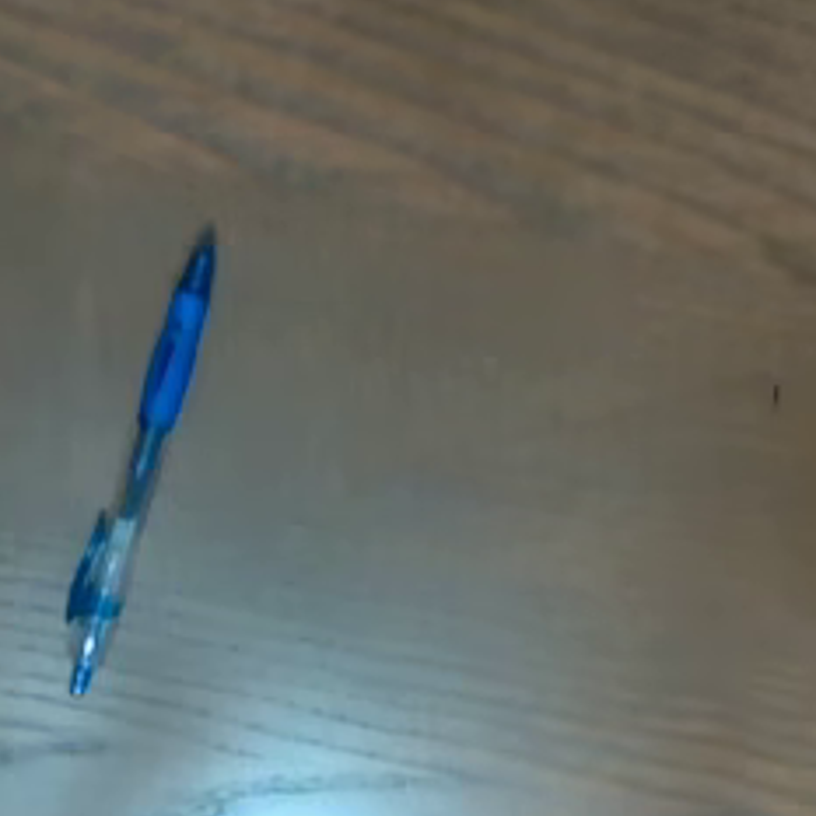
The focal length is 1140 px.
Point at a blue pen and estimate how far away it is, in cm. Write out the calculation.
Pixel: (106, 562)
Edges: (70, 690), (204, 232)
Apparent size = √((204 - 70)² + (690 - 232)²) = 477 px
True size ≈ 14.7 cm
Distance from the camera = focal length · true size / apparent size = 1140 · 14.7 / 477 = 35.1 cm
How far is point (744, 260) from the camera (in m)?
0.36
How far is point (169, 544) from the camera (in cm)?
35.6
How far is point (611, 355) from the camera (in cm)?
36.3
